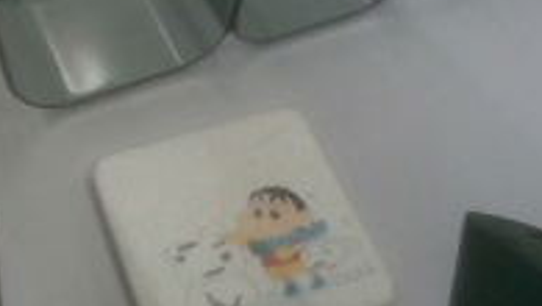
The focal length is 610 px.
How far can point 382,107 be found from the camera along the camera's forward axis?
182 millimetres

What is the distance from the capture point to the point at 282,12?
0.175 meters

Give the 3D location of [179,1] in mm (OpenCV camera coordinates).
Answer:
(-22, -36, 146)

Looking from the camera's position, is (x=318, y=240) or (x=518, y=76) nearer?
(x=318, y=240)

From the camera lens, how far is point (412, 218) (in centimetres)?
16.5

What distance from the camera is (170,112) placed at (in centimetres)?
16.4

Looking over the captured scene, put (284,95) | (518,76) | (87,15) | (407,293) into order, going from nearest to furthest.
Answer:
(87,15) < (407,293) < (284,95) < (518,76)

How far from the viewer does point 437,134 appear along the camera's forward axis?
181 millimetres

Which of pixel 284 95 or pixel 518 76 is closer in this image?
pixel 284 95

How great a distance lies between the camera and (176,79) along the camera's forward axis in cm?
17.0

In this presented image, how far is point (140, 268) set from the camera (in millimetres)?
135

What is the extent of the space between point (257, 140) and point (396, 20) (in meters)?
0.069

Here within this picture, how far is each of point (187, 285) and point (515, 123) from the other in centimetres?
11.1

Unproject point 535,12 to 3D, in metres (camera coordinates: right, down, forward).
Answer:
(0.084, -0.045, 0.216)

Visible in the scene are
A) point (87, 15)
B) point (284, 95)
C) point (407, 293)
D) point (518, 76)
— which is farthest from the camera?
point (518, 76)

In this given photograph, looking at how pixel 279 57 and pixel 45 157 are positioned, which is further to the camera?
pixel 279 57

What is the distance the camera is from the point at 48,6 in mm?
122

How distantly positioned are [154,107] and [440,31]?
95mm

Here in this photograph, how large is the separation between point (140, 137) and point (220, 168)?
2.4 centimetres

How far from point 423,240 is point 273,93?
5.7 centimetres

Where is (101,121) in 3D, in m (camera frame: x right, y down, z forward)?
(-0.045, -0.009, 0.158)

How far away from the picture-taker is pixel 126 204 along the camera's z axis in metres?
0.142
